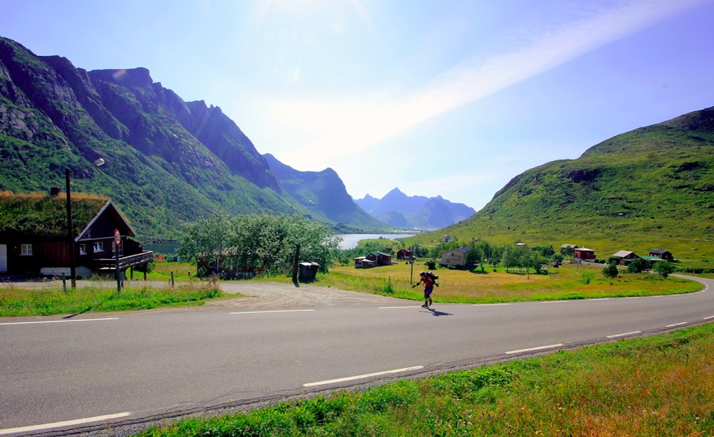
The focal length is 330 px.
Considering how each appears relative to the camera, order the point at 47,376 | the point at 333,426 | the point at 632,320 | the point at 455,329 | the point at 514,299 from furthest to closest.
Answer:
the point at 514,299 > the point at 632,320 > the point at 455,329 > the point at 47,376 > the point at 333,426

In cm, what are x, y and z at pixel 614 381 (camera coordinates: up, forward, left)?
(-351, 712, -554)

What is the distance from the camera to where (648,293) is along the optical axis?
1049 inches

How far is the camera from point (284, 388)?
6188 millimetres

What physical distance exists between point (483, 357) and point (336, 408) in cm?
505

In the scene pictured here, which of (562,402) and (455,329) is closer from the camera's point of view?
(562,402)

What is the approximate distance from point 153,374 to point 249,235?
27.7 meters

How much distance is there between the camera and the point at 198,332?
29.6 feet

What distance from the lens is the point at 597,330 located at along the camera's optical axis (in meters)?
12.6

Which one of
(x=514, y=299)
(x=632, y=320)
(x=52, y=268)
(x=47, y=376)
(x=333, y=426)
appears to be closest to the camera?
(x=333, y=426)

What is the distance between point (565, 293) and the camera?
78.7ft

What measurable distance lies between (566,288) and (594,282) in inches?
380

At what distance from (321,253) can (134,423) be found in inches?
1130

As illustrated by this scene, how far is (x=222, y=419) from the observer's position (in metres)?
4.87

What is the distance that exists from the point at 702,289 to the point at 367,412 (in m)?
46.9

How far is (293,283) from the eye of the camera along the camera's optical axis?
803 inches

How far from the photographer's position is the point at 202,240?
124 ft

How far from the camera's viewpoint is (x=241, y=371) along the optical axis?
677cm

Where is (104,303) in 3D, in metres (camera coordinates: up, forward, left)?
(-3.03, 11.80, 9.01)

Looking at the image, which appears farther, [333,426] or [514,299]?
[514,299]

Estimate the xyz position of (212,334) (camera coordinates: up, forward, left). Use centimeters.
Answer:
(-314, 899, 394)

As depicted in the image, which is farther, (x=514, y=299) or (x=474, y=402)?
(x=514, y=299)

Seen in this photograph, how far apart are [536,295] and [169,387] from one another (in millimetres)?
21998
